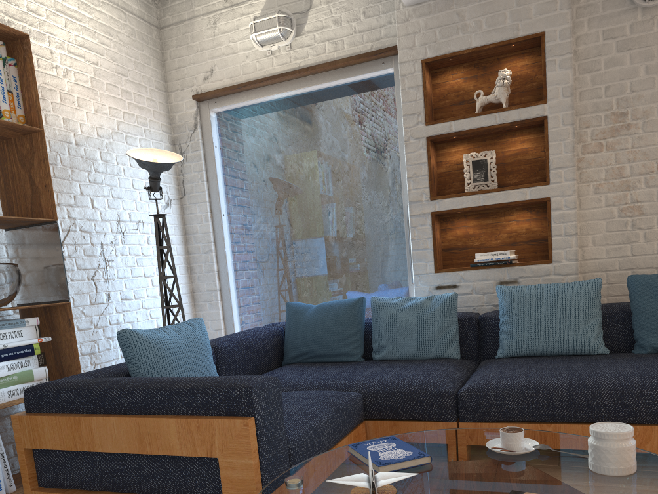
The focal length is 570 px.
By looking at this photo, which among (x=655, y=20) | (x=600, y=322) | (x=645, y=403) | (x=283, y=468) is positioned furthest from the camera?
(x=655, y=20)

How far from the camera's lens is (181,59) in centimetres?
450

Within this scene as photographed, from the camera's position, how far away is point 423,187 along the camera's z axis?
3623 millimetres

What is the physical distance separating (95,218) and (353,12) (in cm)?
210

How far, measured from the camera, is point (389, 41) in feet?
12.8

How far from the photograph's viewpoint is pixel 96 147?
378 cm

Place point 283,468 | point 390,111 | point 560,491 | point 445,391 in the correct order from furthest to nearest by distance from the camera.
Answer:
point 390,111, point 445,391, point 283,468, point 560,491

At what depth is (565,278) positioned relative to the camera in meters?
3.30

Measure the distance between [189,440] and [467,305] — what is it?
219 centimetres

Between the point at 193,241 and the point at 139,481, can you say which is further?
the point at 193,241

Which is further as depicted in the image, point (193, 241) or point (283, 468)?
point (193, 241)

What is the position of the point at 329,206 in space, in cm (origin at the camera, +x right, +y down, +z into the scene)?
(0, -27, 416)

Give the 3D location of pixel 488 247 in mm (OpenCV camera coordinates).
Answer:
(999, 8, 3636)

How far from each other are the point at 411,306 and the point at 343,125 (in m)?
1.48

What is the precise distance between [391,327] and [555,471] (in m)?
1.91

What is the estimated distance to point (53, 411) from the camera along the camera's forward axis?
204cm

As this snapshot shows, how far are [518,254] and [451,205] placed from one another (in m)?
0.52

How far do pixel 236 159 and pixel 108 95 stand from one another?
0.95 m

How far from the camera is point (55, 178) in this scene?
3.43 metres

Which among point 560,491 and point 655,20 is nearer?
point 560,491

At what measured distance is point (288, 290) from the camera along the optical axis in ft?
14.0

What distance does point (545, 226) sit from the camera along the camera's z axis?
11.5ft

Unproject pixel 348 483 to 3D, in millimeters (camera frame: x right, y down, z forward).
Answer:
(48, 563, 1302)
